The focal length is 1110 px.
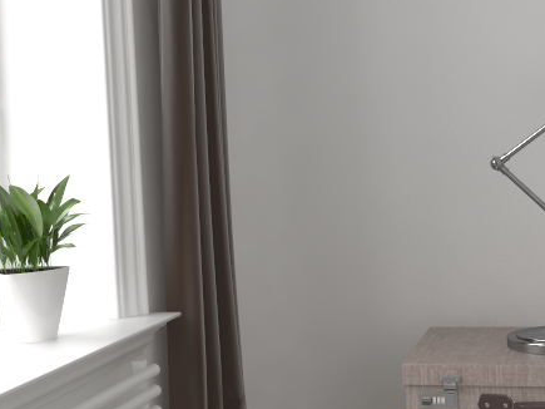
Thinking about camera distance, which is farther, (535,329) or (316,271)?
(316,271)

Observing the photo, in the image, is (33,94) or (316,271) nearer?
(33,94)

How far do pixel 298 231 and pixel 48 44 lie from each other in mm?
1065

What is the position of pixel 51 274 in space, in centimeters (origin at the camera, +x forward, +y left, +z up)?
(241, 48, -15)

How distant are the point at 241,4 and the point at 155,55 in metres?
0.61

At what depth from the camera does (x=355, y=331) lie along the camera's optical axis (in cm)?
338

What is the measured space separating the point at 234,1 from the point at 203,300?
1041 millimetres

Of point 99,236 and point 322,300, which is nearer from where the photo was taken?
point 99,236

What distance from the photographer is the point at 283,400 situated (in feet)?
11.3

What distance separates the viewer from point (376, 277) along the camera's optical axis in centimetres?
335

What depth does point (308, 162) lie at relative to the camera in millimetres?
3387

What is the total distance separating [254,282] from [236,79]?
2.07 ft

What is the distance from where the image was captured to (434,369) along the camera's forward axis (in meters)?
2.60

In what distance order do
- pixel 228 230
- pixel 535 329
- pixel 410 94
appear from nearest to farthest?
pixel 535 329
pixel 228 230
pixel 410 94

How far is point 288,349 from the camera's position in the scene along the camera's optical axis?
3.44 meters

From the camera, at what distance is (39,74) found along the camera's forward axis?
2.70 meters

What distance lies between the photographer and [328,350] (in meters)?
3.41

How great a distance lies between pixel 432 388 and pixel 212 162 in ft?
2.69

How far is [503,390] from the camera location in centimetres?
257

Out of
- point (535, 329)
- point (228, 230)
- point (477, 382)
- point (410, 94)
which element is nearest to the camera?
point (477, 382)

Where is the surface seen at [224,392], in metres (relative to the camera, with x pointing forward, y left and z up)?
(2.96, 0.13, -0.50)

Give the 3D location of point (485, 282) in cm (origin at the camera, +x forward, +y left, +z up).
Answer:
(327, -62, -23)

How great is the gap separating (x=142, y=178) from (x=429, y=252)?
3.21 feet
